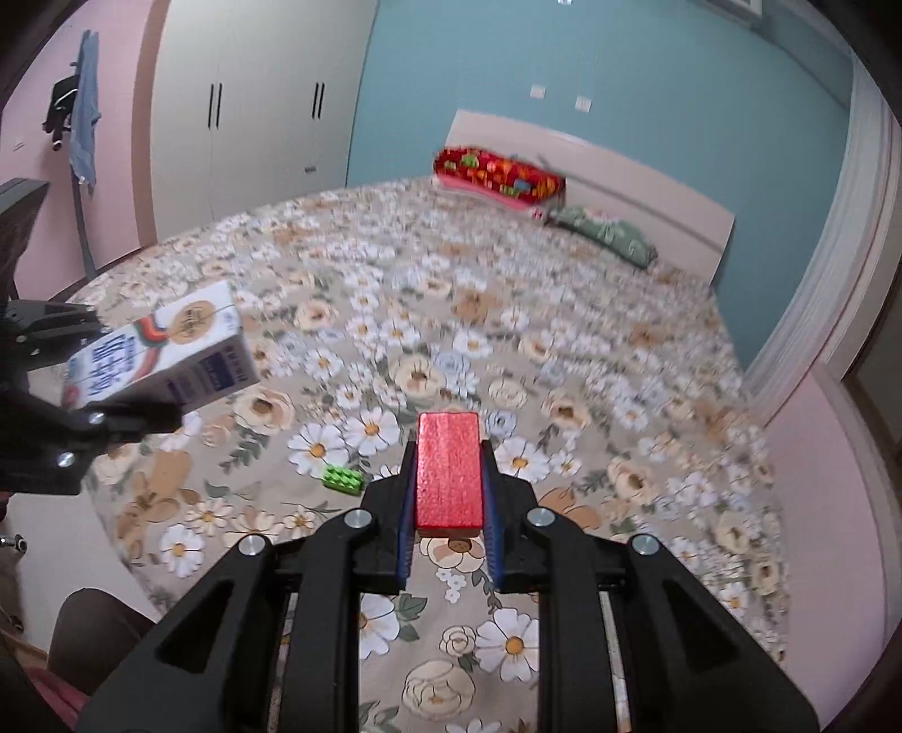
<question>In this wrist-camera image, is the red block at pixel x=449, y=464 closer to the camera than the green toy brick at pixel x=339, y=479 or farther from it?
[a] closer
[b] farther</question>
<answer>a</answer>
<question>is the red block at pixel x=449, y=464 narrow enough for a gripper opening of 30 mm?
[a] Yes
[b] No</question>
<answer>a</answer>
